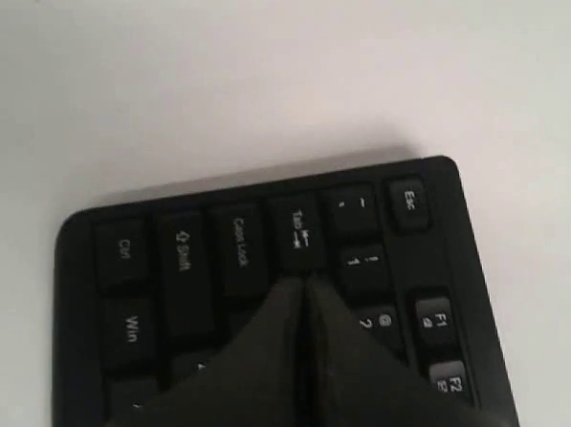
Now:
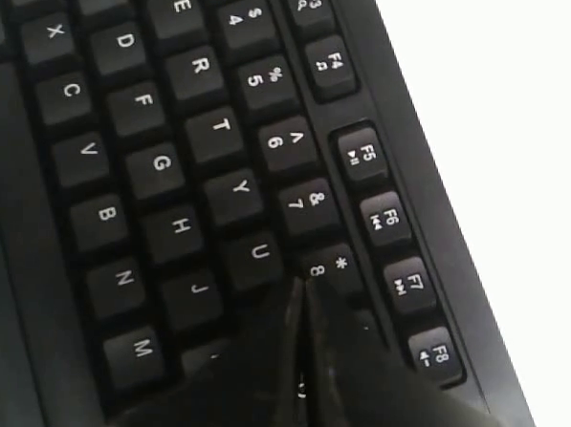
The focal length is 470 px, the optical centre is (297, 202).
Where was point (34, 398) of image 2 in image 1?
out of view
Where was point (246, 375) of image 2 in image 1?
on the gripper
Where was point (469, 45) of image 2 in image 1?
out of view
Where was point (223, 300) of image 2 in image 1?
out of view
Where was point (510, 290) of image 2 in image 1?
out of view
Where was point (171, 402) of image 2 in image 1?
on the gripper
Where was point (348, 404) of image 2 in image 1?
on the gripper
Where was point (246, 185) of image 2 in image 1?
out of view
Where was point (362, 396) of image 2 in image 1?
on the gripper
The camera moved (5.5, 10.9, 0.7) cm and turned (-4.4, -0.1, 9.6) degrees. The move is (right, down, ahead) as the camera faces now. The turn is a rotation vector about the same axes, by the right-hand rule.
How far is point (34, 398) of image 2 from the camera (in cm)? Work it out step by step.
In image 1: out of view, so can't triangulate
Depth by eye ≈ 12.4 cm
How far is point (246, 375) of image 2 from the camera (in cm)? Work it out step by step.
In image 1: it moves with the camera, so can't triangulate
Depth by eye ≈ 7.0 cm
